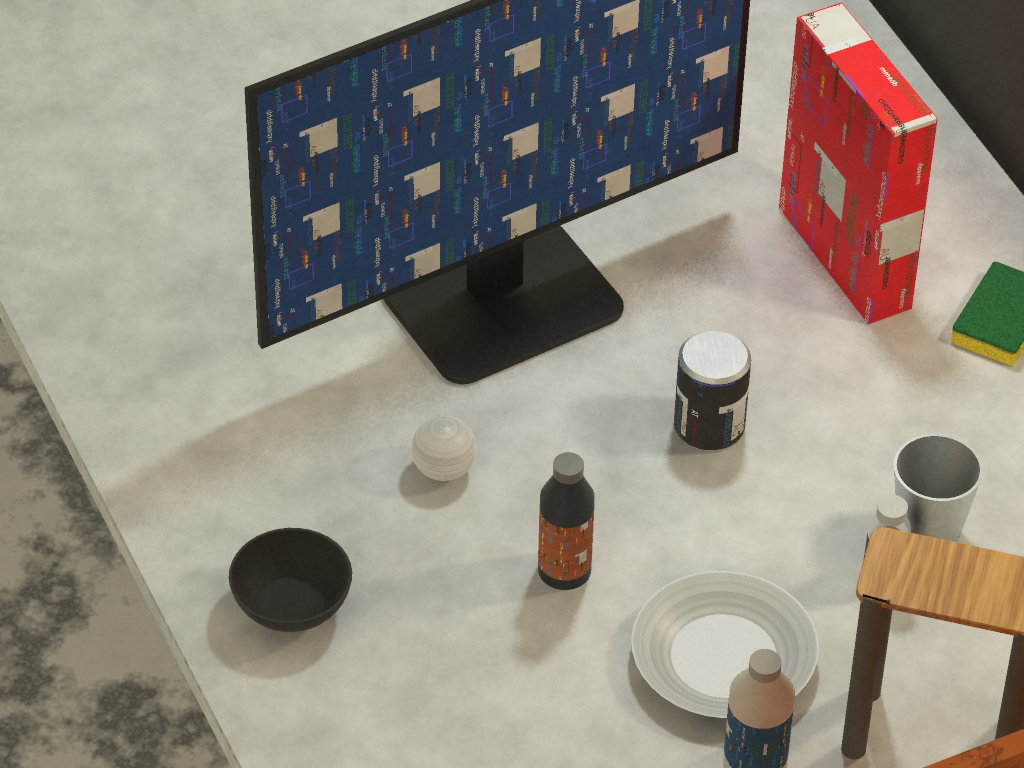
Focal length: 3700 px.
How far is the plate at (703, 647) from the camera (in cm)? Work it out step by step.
Actual span ≈ 18.1 cm
Endpoints: (638, 668), (808, 614)
Span in pixels = √((808 - 638)² + (668 - 614)²) = 178 px
Depth = focal length · actual span / span in pixels = 3700 · 18.1 / 178 = 376.2 cm
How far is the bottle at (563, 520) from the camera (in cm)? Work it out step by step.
Actual span ≈ 5.4 cm
Endpoints: (539, 519), (593, 522)
Span in pixels = √((593 - 539)² + (522 - 519)²) = 54 px
Depth = focal length · actual span / span in pixels = 3700 · 5.4 / 54 = 370.0 cm
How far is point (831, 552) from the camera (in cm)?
372.6
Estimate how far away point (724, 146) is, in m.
3.970
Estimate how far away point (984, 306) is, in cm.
392.5
